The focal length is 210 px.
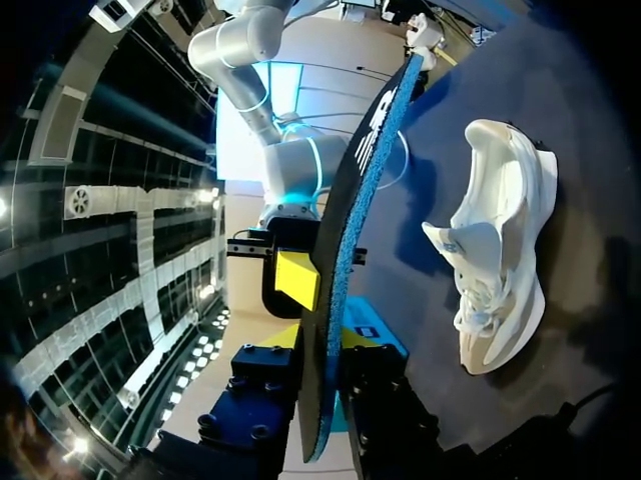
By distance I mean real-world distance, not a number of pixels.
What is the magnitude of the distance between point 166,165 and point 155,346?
458.3 centimetres

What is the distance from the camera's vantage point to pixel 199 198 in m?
5.387

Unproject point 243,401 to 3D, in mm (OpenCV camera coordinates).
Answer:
(-26, 53, 54)

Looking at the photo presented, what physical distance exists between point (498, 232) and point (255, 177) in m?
1.818

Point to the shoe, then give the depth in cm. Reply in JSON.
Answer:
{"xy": [501, 241], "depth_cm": 11.8}

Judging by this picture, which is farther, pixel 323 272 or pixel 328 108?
pixel 328 108

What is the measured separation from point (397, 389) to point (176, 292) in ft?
20.744

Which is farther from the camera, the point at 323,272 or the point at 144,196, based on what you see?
the point at 144,196

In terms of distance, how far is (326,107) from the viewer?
1906mm

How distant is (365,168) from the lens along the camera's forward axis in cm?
7.8

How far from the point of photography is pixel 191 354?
4610 mm

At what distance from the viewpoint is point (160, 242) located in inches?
161.63

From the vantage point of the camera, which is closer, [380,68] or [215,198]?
[380,68]

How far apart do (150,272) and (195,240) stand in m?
1.903

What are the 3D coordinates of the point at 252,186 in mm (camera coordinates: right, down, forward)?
(-711, -632, 2149)

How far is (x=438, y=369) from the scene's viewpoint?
11.27 inches

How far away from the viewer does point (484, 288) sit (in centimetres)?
14.2

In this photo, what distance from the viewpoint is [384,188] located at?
27.01 inches

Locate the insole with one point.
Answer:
(347,230)
